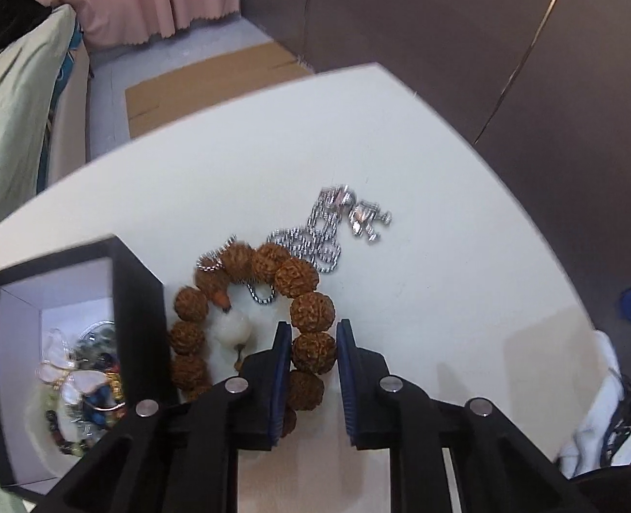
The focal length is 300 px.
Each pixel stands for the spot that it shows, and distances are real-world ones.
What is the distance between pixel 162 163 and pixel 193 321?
121 millimetres

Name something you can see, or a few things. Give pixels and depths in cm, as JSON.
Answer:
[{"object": "white stone", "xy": [233, 330], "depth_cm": 13.4}, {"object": "white rectangular table", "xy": [227, 191], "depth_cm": 18.0}]

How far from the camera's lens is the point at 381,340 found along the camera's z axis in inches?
5.90

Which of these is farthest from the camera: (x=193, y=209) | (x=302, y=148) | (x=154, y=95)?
(x=154, y=95)

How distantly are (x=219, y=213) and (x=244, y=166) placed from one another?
0.039 meters

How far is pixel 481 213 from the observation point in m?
0.188

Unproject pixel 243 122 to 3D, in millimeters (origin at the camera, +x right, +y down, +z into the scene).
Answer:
(-55, -102, 207)

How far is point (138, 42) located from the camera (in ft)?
3.261

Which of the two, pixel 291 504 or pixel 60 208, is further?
pixel 60 208

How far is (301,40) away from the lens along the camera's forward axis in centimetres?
91.8

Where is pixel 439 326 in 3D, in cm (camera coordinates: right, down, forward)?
(7.0, 3.9, 15.5)

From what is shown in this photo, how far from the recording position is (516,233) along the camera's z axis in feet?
0.601

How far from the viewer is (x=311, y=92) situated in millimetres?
228

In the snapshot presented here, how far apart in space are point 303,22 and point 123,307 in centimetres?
114.9

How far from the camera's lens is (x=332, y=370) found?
142 mm

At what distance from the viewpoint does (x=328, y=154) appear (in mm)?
199

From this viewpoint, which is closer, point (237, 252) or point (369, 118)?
point (237, 252)

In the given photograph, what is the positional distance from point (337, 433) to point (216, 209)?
14.4 centimetres
